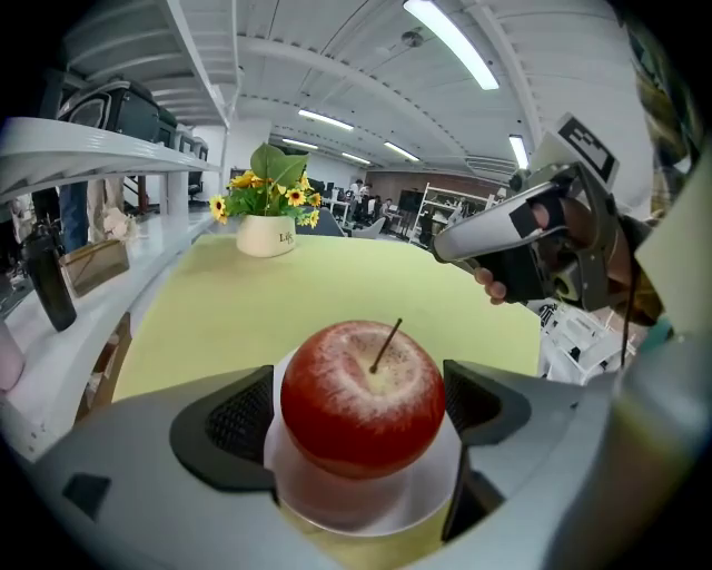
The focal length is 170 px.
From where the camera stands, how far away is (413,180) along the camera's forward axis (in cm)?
462.3

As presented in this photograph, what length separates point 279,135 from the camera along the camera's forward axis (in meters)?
3.848

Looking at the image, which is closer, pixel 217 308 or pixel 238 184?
pixel 217 308

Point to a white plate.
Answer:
(367, 513)

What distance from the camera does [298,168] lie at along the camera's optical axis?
0.234 metres

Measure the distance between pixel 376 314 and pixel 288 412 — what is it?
166 millimetres

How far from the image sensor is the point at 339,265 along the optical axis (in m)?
0.340

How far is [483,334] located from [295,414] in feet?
0.944

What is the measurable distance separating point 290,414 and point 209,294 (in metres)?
0.191

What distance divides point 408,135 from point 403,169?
163.4 cm

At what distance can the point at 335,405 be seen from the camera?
2.37 inches

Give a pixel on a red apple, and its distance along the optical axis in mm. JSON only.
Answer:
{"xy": [362, 395], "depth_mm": 63}

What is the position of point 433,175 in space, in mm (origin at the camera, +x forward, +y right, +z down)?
(4206, 2168, -3195)

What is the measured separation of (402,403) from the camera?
62 mm

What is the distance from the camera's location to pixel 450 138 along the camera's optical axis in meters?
2.678

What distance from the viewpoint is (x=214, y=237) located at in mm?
320

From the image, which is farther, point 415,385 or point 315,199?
point 315,199

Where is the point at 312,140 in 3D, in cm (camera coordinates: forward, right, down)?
(423.1, -148.6, -449.7)

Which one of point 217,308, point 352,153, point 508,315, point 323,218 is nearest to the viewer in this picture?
point 217,308
